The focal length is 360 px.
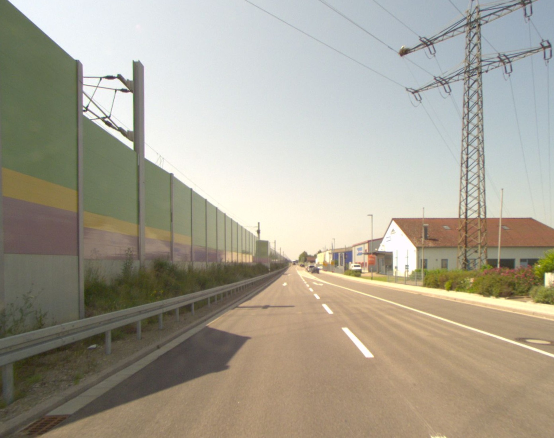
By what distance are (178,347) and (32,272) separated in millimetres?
3210

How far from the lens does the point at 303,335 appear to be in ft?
28.4

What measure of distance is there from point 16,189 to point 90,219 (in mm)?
5223

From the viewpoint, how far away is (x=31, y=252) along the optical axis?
24.0 feet

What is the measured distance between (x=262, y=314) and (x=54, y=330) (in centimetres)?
707

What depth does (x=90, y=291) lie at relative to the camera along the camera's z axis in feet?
33.7

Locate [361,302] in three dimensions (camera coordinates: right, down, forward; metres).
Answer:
(3.80, 3.72, 15.60)

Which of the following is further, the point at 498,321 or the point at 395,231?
the point at 395,231

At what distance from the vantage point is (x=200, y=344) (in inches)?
318

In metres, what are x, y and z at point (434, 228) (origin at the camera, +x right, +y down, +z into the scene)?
(21.75, 1.36, 49.22)

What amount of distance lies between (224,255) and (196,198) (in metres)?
9.60

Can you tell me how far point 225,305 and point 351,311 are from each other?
6.21m

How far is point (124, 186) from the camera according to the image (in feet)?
48.2

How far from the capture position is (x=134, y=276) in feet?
46.6

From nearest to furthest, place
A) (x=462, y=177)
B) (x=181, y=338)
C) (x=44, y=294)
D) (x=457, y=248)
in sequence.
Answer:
(x=44, y=294), (x=181, y=338), (x=462, y=177), (x=457, y=248)

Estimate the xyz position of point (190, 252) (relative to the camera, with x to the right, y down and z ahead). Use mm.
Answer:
(-5237, 2121, 22437)

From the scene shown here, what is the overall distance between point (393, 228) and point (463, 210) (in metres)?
16.8

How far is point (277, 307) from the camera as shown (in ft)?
49.0

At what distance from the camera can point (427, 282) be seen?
1018 inches

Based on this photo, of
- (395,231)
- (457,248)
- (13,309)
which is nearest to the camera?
(13,309)

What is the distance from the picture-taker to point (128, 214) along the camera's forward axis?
1489 cm

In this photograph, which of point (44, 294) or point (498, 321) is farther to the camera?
point (498, 321)

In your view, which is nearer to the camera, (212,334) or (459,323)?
(212,334)
